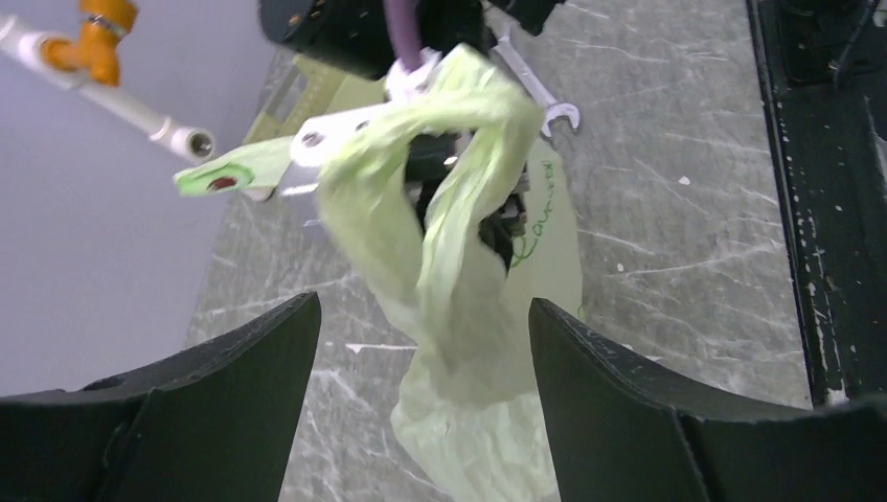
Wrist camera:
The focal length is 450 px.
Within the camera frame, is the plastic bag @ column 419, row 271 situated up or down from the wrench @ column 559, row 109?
down
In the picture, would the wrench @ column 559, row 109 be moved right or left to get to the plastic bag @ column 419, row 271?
left
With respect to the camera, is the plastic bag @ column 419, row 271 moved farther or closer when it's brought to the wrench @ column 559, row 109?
farther
